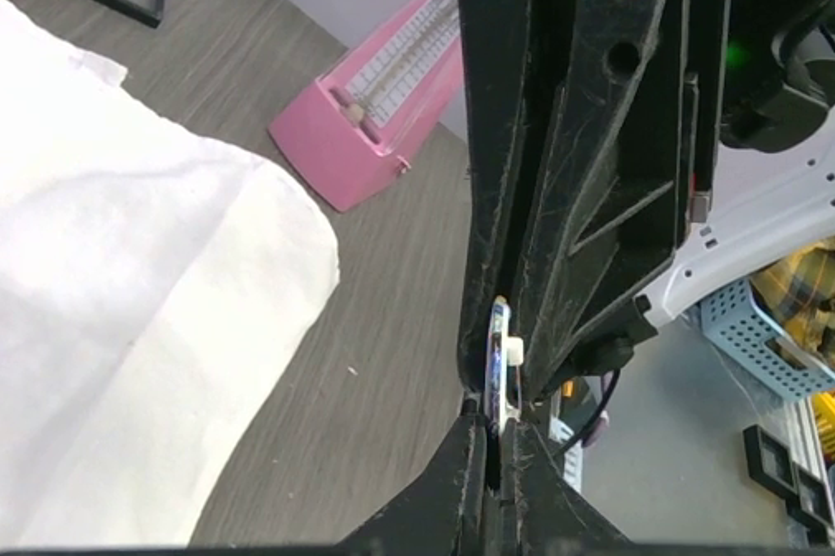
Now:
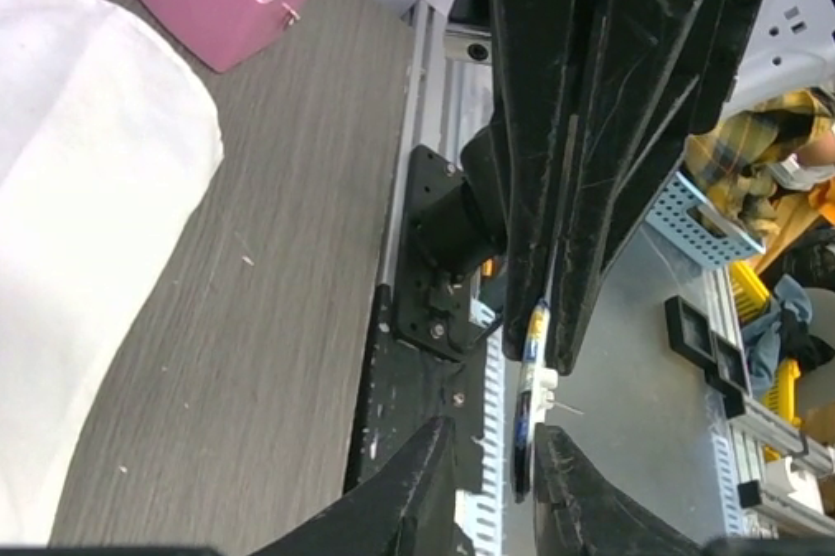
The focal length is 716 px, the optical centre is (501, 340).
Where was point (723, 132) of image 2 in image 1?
[799, 268]
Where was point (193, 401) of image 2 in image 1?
[297, 492]
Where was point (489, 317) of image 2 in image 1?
[567, 435]
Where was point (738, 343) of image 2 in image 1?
[822, 477]
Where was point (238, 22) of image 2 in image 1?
[360, 171]
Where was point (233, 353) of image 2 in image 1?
[334, 452]
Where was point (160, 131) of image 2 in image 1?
[291, 258]
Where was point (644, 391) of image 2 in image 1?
[722, 518]
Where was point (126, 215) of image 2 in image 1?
[257, 327]
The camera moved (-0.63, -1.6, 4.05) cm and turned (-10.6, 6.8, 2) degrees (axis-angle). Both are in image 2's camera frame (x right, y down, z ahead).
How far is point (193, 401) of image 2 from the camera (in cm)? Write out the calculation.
In image 1: (297, 492)
Lens distortion: small
With the camera's turn undone = (297, 492) rotated by (10.6, -6.8, -2) degrees = (211, 369)
Disparity in y = 369 - 401 = -32 px
Pixels from centre = 369 - 340 = 29 px
Depth = (focal length * move down - pixels from centre * move ahead) / disparity = (716 * (-1.6) - 29 * 4.05) / (-32) = (-1145.6 - 117.45) / (-32) = -1263.05 / (-32) = 39.5 cm
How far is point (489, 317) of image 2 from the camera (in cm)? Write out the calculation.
In image 1: (567, 435)
Lens distortion: small
With the camera's turn undone = (567, 435) rotated by (10.6, -6.8, -2) degrees = (482, 301)
Disparity in y = 301 - 317 = -16 px
Pixels from centre = 301 - 340 = -39 px
Depth = (focal length * move down - pixels from centre * move ahead) / disparity = (716 * (-1.6) - (-39) * 4.05) / (-16) = (-1145.6 - (-157.95)) / (-16) = -987.65 / (-16) = 61.7 cm
